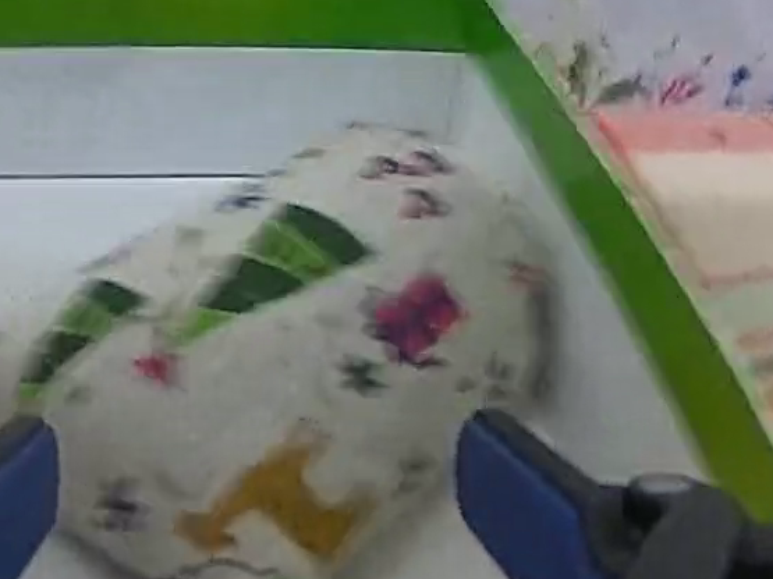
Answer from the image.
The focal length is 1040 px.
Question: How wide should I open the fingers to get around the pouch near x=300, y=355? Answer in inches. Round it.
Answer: 3

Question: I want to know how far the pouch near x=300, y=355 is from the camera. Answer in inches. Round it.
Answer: 7

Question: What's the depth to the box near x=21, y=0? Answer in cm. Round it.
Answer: 28

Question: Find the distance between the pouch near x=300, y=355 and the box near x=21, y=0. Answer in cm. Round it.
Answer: 15

